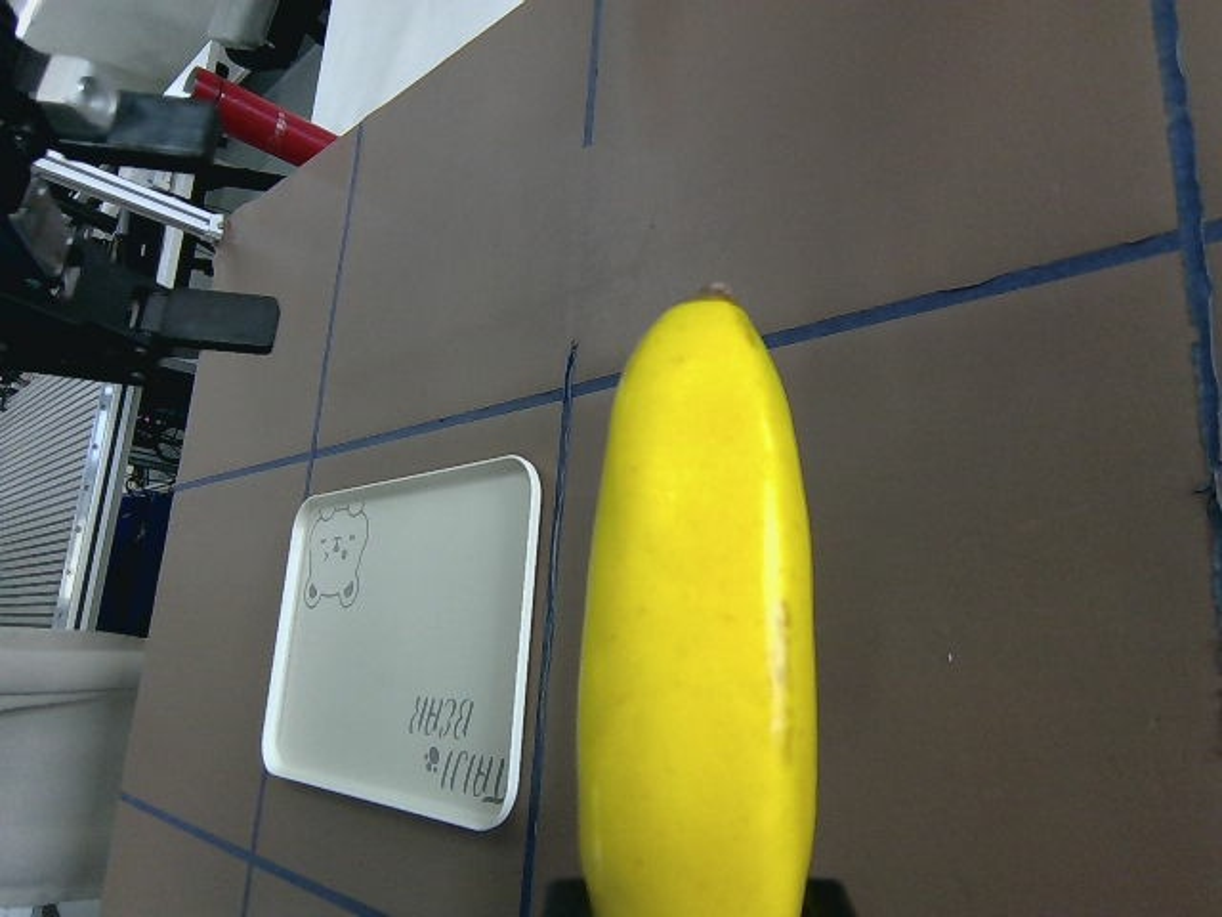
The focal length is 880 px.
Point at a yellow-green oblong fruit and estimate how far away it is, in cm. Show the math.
Pixel: (697, 640)
Opposite edges: (587, 607), (812, 607)
Apparent span = 812 - 587 = 225 px
Actual span: about 3.3 cm
Distance from the camera = focal length * actual span / apparent span = 880 * 3.3 / 225 = 12.9 cm
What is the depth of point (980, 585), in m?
0.414
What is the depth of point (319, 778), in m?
0.776
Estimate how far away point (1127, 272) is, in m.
0.397
